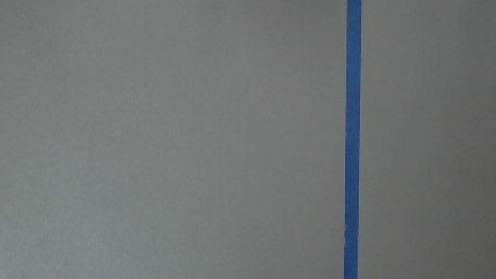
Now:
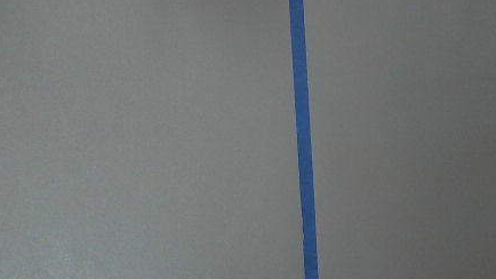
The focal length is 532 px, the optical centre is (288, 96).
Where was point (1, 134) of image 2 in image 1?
[44, 121]
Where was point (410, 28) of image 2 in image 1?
[468, 38]
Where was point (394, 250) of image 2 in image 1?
[435, 262]
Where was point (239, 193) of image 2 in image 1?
[282, 196]
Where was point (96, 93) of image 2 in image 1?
[143, 85]
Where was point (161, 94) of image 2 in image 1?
[210, 90]
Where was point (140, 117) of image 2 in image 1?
[186, 112]
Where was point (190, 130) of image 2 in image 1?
[236, 129]
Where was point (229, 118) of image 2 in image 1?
[277, 119]
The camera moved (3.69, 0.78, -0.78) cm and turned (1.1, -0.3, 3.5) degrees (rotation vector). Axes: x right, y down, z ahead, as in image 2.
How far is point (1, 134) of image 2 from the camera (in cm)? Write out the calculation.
Same point in image 1: (44, 121)
Lens distortion: small
Corrected for the turn = (44, 121) rotated by (-1.1, 0.3, -3.5) degrees = (49, 146)
Parallax in x = 49 - 1 = 48 px
Pixels from centre = 49 - 288 = -239 px
Depth = (focal length * move right - pixels from centre * move ahead) / parallax = (532 * 3.69 - (-239) * (-0.78)) / 48 = (1963.08 - 186.42) / 48 = 1776.66 / 48 = 37.0 cm
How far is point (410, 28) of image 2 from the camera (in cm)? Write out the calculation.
Same point in image 1: (468, 38)
Lens distortion: small
Corrected for the turn = (468, 38) rotated by (-1.1, 0.3, -3.5) degrees = (467, 37)
Parallax in x = 467 - 410 = 57 px
Pixels from centre = 467 - 288 = 179 px
Depth = (focal length * move right - pixels from centre * move ahead) / parallax = (532 * 3.69 - 179 * (-0.78)) / 57 = (1963.08 - (-139.62)) / 57 = 2102.7 / 57 = 36.9 cm
